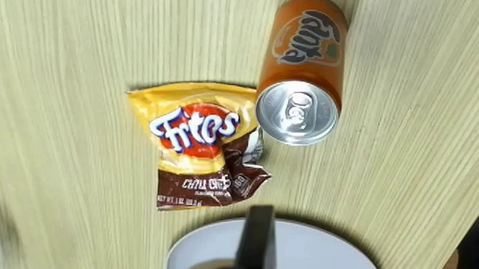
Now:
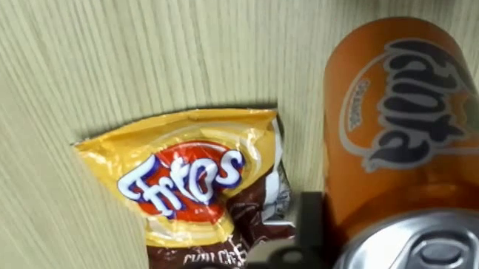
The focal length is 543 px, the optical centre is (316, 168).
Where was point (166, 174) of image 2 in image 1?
[186, 122]
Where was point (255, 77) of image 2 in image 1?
[255, 69]
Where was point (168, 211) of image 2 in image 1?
[179, 147]
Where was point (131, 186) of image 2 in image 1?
[159, 126]
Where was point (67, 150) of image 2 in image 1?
[118, 94]
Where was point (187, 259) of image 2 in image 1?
[186, 182]
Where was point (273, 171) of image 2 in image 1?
[256, 131]
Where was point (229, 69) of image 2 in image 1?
[240, 61]
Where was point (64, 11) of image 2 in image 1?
[145, 8]
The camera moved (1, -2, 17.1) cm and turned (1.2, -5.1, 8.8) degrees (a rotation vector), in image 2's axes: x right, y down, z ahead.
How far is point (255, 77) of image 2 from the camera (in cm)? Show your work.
Match in image 1: (255, 69)
Lens distortion: small
Without the rotation = (255, 69) rotated by (-1.2, 5.1, -8.8) degrees = (290, 88)
Shift in x = 290 - 255 = 35 px
Pixels from centre = 290 - 316 = -26 px
Depth = (focal length × move right - pixels from centre × move ahead) / shift = (543 × 1 - (-26) × 17.1) / 35 = (543 - (-444.6)) / 35 = 987.6 / 35 = 28.2 cm
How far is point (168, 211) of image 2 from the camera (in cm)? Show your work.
Match in image 1: (179, 147)
Lens distortion: small
Without the rotation = (179, 147) rotated by (-1.2, 5.1, -8.8) degrees = (229, 176)
Shift in x = 229 - 168 = 61 px
Pixels from centre = 229 - 316 = -87 px
Depth = (focal length × move right - pixels from centre × move ahead) / shift = (543 × 1 - (-87) × 17.1) / 61 = (543 - (-1487.7)) / 61 = 2030.7 / 61 = 33.3 cm
